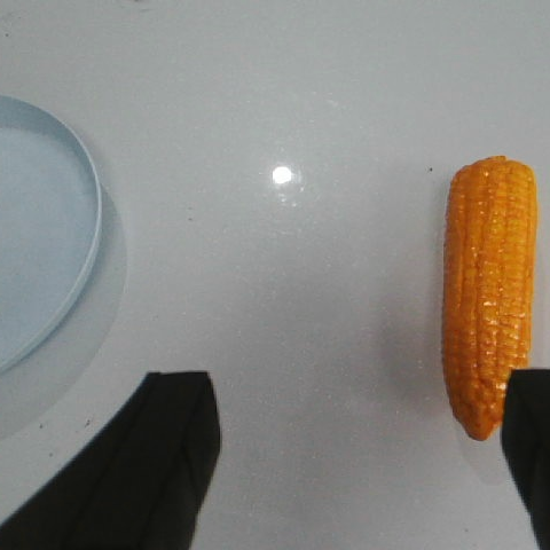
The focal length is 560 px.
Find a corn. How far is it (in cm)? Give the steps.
Position in the image: (492, 201)
Endpoints: (479, 439), (495, 158)
Size in the image = √((495 − 479)² + (439 − 158)²) = 281 px
True size ≈ 13.3 cm
Distance = focal length × true size ÷ size in the image = 560 × 13.3 ÷ 281 = 26.5 cm
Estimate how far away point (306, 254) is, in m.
0.310
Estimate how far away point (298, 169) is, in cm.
33.0
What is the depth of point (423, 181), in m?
0.323
